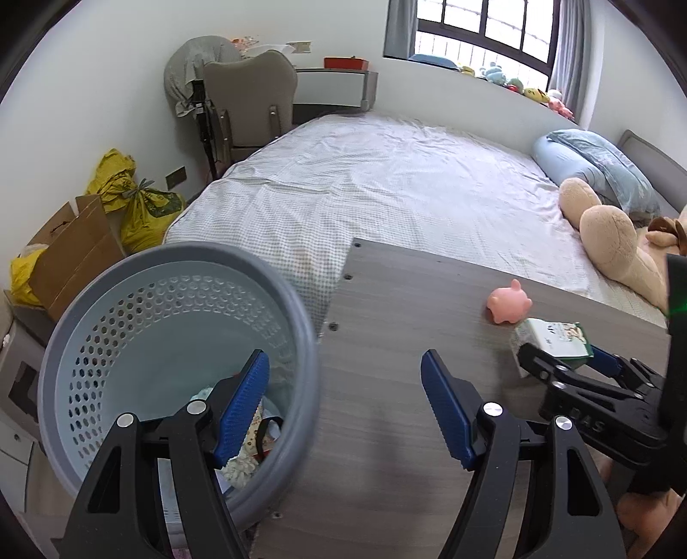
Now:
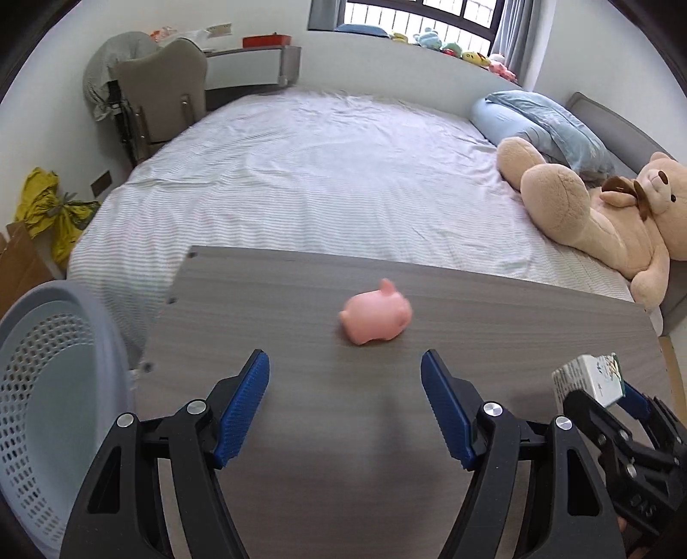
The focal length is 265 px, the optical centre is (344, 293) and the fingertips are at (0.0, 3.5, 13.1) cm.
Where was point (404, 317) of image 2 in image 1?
[527, 306]
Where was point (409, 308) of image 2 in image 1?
[531, 301]
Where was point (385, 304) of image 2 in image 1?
[518, 295]
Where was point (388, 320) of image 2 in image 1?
[520, 306]
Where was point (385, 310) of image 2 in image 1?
[518, 299]
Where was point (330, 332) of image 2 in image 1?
[477, 313]
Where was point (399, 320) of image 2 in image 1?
[524, 307]
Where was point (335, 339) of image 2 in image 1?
[481, 318]
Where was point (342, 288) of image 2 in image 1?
[480, 286]
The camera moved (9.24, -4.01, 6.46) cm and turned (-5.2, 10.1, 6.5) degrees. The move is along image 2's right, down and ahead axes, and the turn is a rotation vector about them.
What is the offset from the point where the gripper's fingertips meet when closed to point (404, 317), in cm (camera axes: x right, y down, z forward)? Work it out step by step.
Match in image 1: (527, 306)
Lens distortion: too large to triangulate
Depth: about 16.0 cm
Right of the camera = (x - centre x) * depth / focal length = (404 - 344) * 16.0 / 265 = 3.6 cm
Down from the camera = (y - centre y) * depth / focal length = (317 - 293) * 16.0 / 265 = 1.4 cm
Offset = (right, down, depth) - fingertips = (3.6, 1.4, 16.0) - (0.0, 3.5, 13.1) = (3.6, -2.1, 2.9) cm
Between the fingers? no
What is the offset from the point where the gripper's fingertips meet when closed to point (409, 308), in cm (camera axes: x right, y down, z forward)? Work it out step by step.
Match in image 1: (531, 301)
Lens distortion: too large to triangulate
Depth: about 16.6 cm
Right of the camera = (x - centre x) * depth / focal length = (409 - 344) * 16.6 / 265 = 4.1 cm
Down from the camera = (y - centre y) * depth / focal length = (308 - 293) * 16.6 / 265 = 0.9 cm
Offset = (right, down, depth) - fingertips = (4.1, 0.9, 16.6) - (0.0, 3.5, 13.1) = (4.1, -2.6, 3.5) cm
Between the fingers? no
